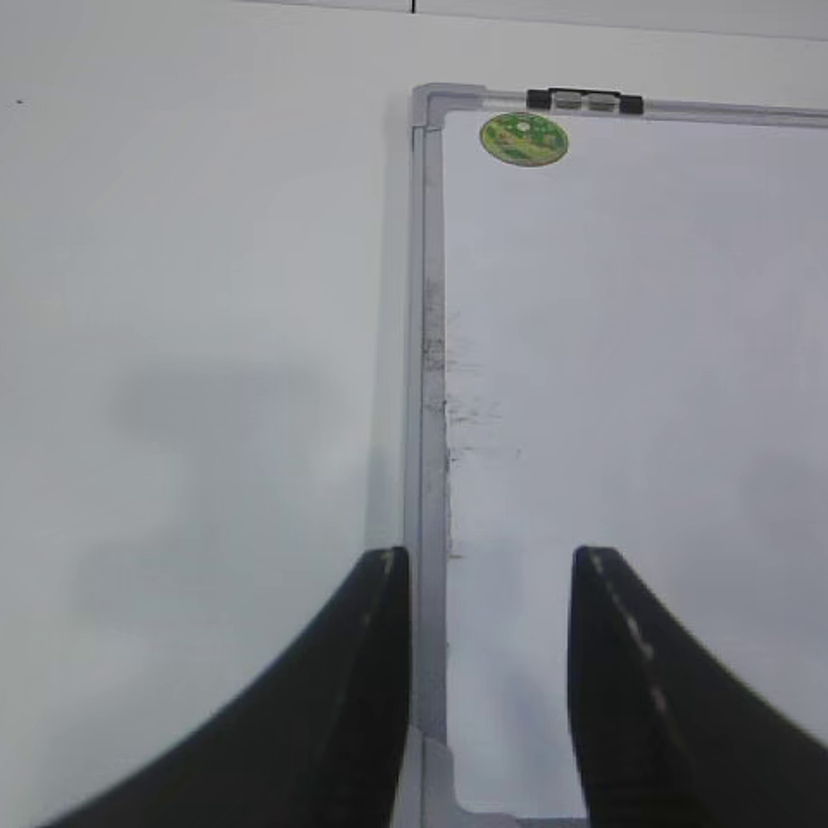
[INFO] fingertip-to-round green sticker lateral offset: right by 0.022 m
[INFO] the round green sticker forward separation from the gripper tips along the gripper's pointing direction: 0.409 m
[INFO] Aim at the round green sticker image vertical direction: up
